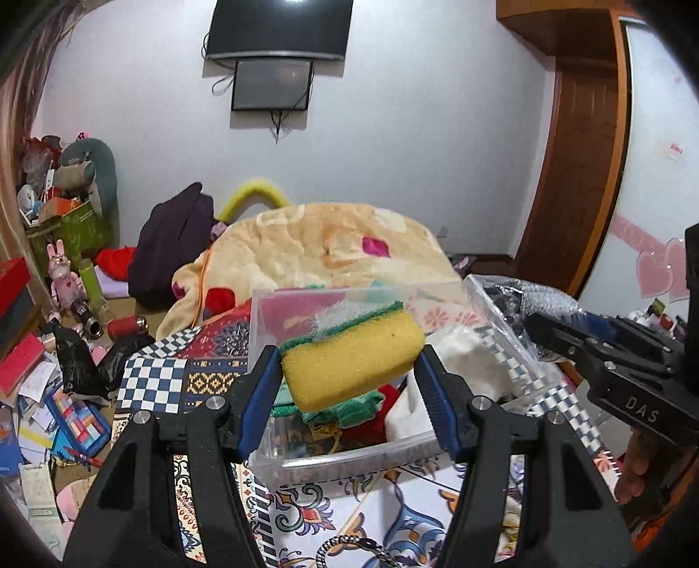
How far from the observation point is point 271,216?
2.536 feet

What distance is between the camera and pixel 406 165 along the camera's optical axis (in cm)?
153.5

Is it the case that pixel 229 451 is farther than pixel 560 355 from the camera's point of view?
No

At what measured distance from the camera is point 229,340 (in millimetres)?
347

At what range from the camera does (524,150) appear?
1.654 meters

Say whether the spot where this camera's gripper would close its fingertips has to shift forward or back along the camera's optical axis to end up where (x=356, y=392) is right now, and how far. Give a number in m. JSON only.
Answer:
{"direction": "back", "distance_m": 0.025}

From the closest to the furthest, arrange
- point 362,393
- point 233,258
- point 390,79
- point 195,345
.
point 362,393 < point 195,345 < point 233,258 < point 390,79

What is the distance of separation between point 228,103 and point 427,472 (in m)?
1.576

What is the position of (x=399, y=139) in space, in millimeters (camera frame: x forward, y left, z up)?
(1426, -296, 855)

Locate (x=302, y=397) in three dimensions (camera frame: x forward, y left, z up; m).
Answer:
(0.100, 0.019, -0.046)

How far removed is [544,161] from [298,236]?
218.2 centimetres

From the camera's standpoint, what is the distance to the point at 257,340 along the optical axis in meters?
0.195

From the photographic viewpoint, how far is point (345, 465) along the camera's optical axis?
14.2cm

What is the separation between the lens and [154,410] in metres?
0.186

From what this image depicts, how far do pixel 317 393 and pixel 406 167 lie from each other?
1.667m

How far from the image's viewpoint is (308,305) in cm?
25.6

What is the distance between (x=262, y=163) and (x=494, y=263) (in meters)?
2.026

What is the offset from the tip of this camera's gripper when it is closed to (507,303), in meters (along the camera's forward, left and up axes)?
(0.022, -0.102, 0.021)

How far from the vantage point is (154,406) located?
0.618 feet

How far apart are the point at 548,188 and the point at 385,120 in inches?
57.89

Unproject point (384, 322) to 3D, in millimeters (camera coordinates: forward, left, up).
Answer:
(115, -15, -17)

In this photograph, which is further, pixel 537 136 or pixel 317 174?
pixel 537 136

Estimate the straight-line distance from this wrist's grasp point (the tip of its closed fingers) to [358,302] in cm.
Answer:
13.7

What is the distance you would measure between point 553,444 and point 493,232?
234.8cm

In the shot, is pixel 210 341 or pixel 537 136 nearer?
pixel 210 341

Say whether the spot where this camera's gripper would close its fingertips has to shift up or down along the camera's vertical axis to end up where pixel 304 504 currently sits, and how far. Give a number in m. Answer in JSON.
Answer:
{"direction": "down", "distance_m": 0.133}

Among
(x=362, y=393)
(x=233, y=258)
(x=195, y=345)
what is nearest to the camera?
(x=362, y=393)
